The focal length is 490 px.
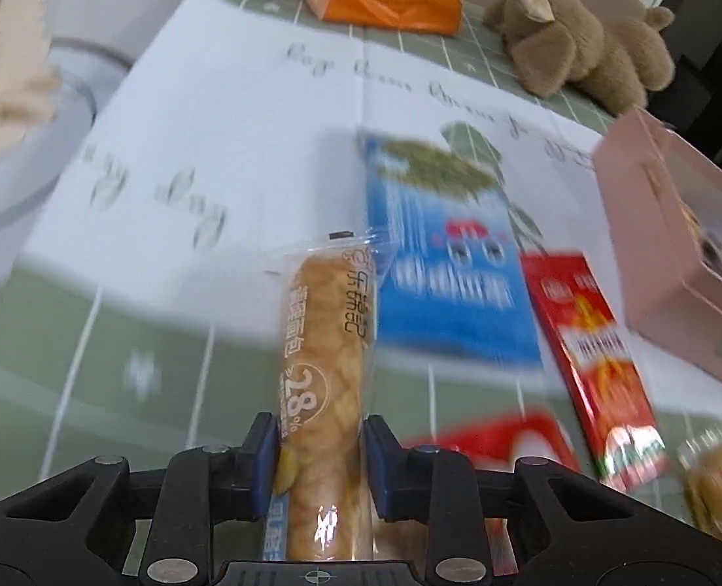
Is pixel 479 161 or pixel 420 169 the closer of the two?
pixel 420 169

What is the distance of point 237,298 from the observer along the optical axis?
202 mm

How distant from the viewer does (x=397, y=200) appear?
24.4 cm

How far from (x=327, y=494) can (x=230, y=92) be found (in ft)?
0.821

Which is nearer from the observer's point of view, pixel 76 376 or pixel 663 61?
pixel 76 376

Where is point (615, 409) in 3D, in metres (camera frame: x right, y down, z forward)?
(0.134, 0.059, 0.226)

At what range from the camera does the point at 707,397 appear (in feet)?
0.916

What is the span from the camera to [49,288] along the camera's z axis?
0.518 ft

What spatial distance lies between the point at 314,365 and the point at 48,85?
25.2cm

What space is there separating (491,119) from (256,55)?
7.42 inches

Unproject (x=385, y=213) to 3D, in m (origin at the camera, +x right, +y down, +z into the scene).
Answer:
(0.012, -0.038, 0.236)

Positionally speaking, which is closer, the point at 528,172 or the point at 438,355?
the point at 438,355

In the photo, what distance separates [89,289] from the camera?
0.170 m

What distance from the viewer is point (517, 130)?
14.75 inches

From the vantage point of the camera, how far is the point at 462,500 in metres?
0.078

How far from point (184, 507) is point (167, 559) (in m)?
0.013

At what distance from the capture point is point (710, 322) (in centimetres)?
25.3
